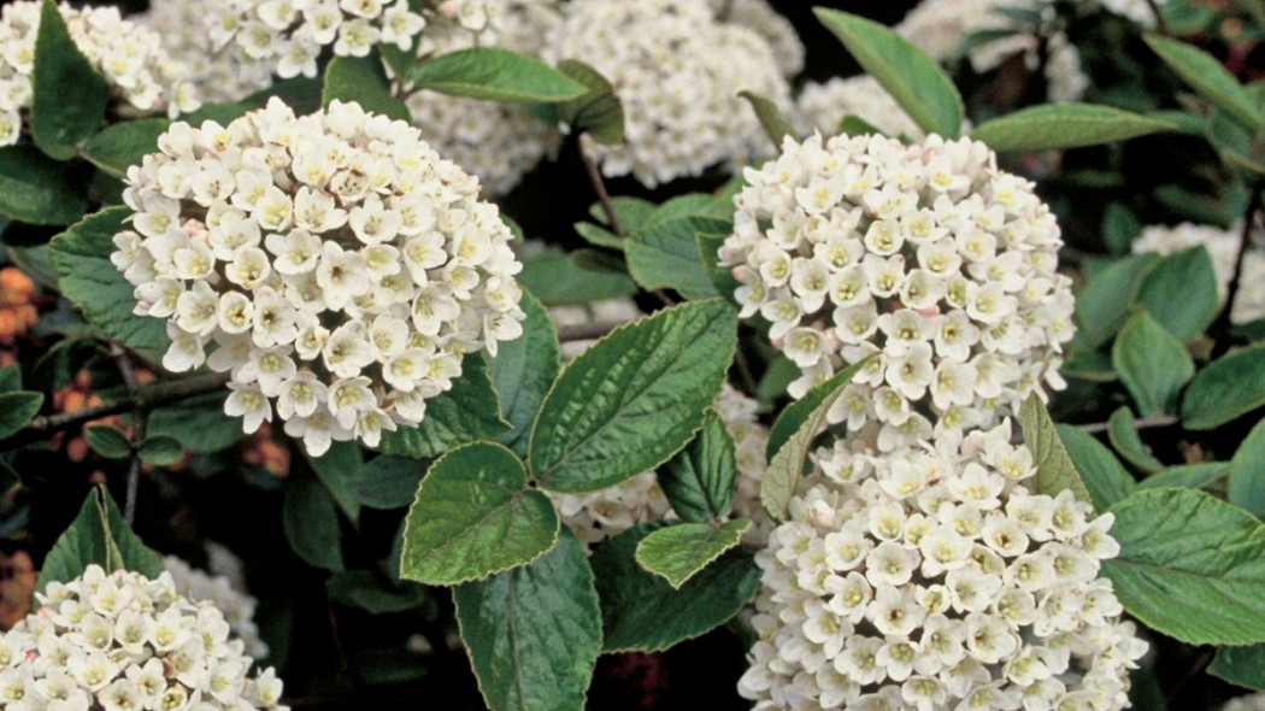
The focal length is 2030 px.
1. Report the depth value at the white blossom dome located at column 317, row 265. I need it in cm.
40.6 centimeters
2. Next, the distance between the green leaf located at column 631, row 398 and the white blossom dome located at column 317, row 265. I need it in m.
0.075 meters
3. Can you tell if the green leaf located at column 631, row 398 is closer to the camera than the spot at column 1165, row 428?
yes
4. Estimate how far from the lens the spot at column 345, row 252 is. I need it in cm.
40.4 centimeters
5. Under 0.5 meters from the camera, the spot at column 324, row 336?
yes
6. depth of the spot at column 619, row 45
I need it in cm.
63.1 centimeters
